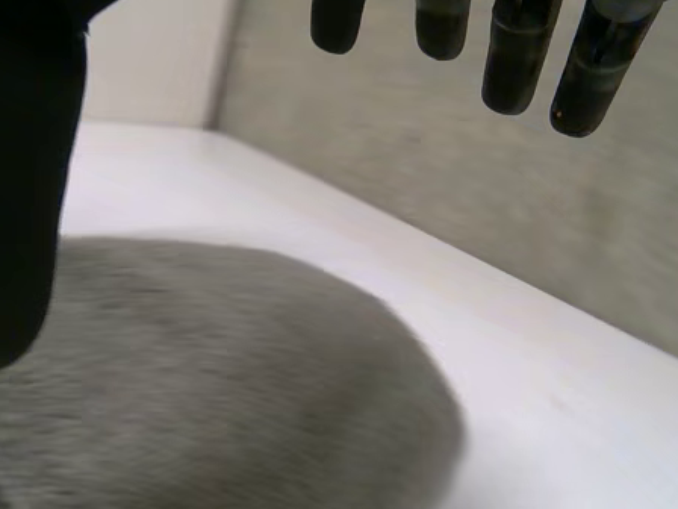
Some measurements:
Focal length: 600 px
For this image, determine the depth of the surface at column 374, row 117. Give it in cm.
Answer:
78.9 cm
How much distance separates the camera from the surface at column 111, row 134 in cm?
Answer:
77.0 cm
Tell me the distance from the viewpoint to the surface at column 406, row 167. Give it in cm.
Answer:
76.8 cm
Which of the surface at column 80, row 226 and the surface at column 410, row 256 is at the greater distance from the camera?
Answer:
The surface at column 410, row 256
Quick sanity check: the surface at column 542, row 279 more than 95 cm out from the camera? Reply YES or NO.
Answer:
NO
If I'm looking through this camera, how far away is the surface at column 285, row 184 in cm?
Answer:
78.1 cm
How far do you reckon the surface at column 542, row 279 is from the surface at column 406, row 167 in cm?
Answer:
21.9 cm
